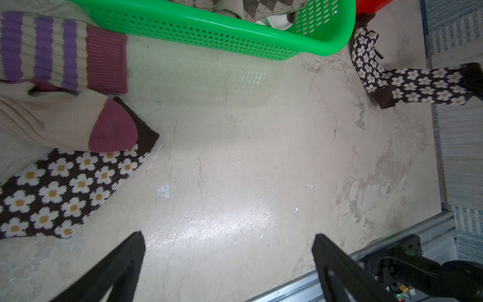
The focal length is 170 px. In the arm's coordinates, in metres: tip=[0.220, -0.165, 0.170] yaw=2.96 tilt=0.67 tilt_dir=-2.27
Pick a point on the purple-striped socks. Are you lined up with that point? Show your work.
Purple-striped socks: pixel (44, 49)
Where the gripper would land if lowered straight down: (194, 196)
Error right in the image ≈ -0.163 m
Error up in the image ≈ 0.154 m
Image right, in the arm's axes = (cos(yaw), sin(yaw)) = (cos(2.96), sin(2.96)) = (-0.984, 0.181)
Image up, in the arm's axes = (-sin(yaw), cos(yaw)) = (-0.181, -0.984)
Move = error right · image right + error up · image up = -0.163 · (-0.984, 0.181) + 0.154 · (-0.181, -0.984) = (0.133, -0.181) m
New position = tip + move = (0.220, -0.165) + (0.133, -0.181) = (0.353, -0.346) m
Length of the move = √(0.133² + (-0.181)²) = 0.225 m
Lined up (within 0.02 m)? 0.225 ≥ 0.02, so no
